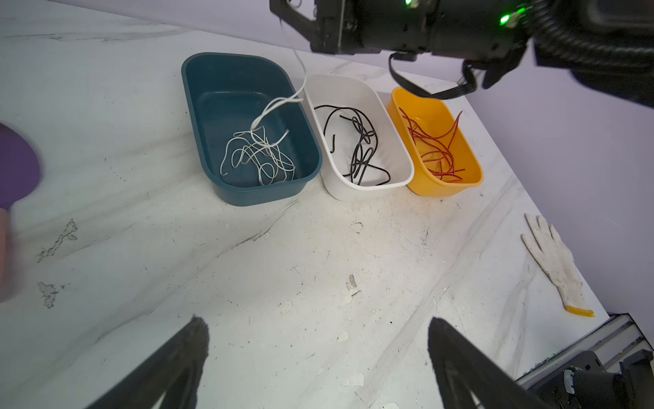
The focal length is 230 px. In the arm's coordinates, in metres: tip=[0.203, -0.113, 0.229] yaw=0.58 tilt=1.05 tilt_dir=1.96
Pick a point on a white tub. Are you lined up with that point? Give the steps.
White tub: pixel (340, 191)
Where the gripper would land, going straight down: (261, 347)
Offset right in the image ≈ 0.092 m
Offset up in the image ≈ 0.198 m
Image right, in the arm's axes = (cos(yaw), sin(yaw)) = (cos(0.58), sin(0.58)) = (0.836, 0.548)
Image up, in the arm's axes = (-sin(yaw), cos(yaw)) = (-0.548, 0.836)
Move = offset right × image right + offset up × image up = 0.092 × (0.836, 0.548) + 0.198 × (-0.548, 0.836) = (-0.032, 0.216) m
Target = tip + move = (0.203, -0.113) + (-0.032, 0.216) = (0.171, 0.103) m
Distance to move = √((-0.032)² + 0.216²) = 0.218 m
Lined up (within 0.02 m)? 0.218 ≥ 0.02, so no
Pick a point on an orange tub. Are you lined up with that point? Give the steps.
Orange tub: pixel (435, 187)
Where the gripper would land, going straight down: (261, 347)
Offset right in the image ≈ 0.284 m
Offset up in the image ≈ 0.237 m
Image right, in the arm's axes = (cos(yaw), sin(yaw)) = (cos(0.58), sin(0.58)) = (0.836, 0.548)
Image up, in the arm's axes = (-sin(yaw), cos(yaw)) = (-0.548, 0.836)
Move = offset right × image right + offset up × image up = 0.284 × (0.836, 0.548) + 0.237 × (-0.548, 0.836) = (0.108, 0.354) m
Target = tip + move = (0.203, -0.113) + (0.108, 0.354) = (0.311, 0.241) m
Distance to move = √(0.108² + 0.354²) = 0.370 m
Lined up (within 0.02 m)? 0.370 ≥ 0.02, so no
